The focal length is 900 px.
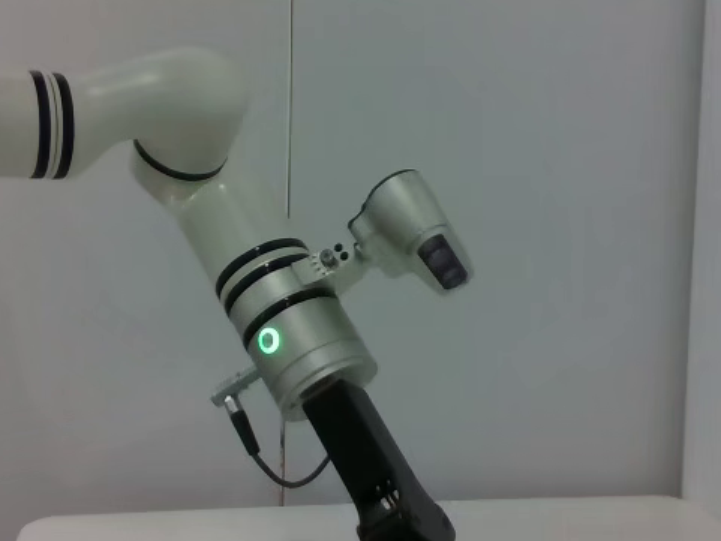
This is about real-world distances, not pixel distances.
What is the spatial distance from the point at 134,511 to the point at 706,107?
0.613m

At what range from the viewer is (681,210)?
0.833 meters

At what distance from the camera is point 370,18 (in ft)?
2.513

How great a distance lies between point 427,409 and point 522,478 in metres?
0.112

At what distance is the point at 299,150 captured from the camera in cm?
76.7

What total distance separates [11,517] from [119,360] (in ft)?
0.520

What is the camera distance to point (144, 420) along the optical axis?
2.519 ft

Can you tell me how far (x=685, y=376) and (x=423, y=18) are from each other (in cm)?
40.5

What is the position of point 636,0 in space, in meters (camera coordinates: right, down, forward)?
(0.241, -0.236, 0.806)

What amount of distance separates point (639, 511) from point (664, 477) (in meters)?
0.069

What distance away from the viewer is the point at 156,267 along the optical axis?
756mm

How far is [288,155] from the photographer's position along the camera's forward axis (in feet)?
2.513

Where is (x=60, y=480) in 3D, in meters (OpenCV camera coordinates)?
(-0.252, 0.176, 0.762)

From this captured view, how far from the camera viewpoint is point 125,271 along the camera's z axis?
753mm

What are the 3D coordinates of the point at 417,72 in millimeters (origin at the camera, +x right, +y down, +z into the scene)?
(49, -169, 778)

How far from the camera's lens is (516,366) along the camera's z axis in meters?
0.820

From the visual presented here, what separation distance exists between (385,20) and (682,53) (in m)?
0.270

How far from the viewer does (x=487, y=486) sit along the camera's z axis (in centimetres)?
82.8
